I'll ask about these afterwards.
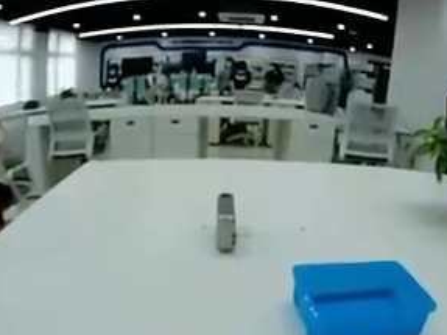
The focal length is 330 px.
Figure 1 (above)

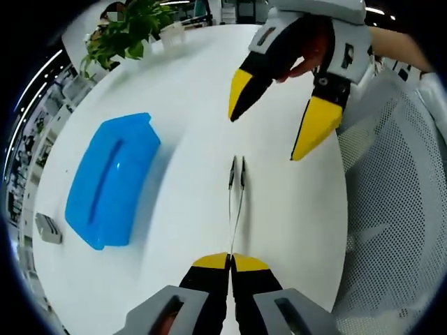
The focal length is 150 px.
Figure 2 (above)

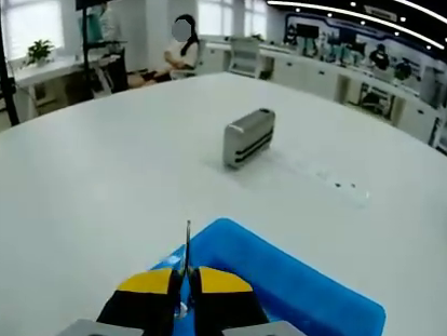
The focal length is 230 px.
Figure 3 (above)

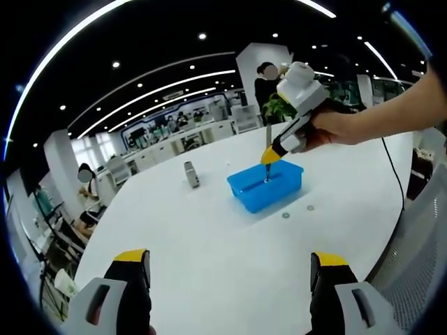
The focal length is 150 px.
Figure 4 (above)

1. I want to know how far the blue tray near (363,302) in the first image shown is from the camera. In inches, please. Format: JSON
{"value_in": 15.8}
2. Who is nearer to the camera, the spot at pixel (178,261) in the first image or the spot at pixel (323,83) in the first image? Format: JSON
{"value": "spot at pixel (178,261) in the first image"}
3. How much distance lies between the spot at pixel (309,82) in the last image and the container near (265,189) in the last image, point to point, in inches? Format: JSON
{"value_in": 8.8}
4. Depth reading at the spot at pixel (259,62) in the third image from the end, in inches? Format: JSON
{"value_in": 3.5}
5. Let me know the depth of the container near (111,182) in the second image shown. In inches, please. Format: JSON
{"value_in": 6.7}
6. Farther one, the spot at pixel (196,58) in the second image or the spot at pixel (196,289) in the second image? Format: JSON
{"value": "spot at pixel (196,58) in the second image"}
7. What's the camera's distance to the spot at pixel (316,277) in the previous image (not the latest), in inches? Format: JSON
{"value_in": 5.8}
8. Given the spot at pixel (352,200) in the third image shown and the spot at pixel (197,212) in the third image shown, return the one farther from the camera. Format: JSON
{"value": "spot at pixel (352,200) in the third image shown"}
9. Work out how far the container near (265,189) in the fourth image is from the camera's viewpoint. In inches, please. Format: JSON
{"value_in": 11.9}
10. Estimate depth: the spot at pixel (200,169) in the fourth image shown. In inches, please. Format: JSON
{"value_in": 25.7}
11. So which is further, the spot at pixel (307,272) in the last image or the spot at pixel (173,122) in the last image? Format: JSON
{"value": "spot at pixel (173,122) in the last image"}
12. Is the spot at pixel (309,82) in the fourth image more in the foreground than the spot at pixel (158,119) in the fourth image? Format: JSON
{"value": true}
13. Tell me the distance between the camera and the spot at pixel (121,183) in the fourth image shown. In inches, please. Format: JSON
{"value_in": 92.0}
